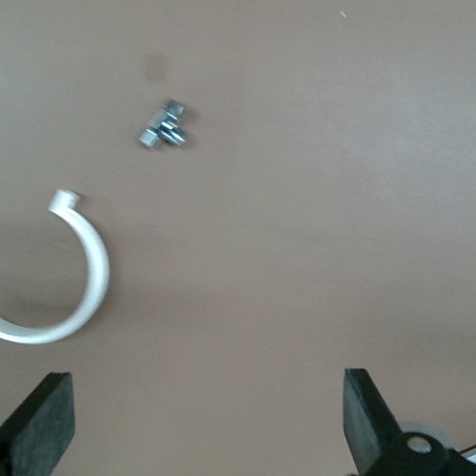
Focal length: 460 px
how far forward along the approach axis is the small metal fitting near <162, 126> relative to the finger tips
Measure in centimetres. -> Projected onto the approach axis, the distance from the fingertips to the small metal fitting near <162, 126> comes to 34.6cm.
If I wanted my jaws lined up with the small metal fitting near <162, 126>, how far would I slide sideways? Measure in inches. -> To line the gripper up with the small metal fitting near <162, 126>, it needs to move 2.9in to the left.
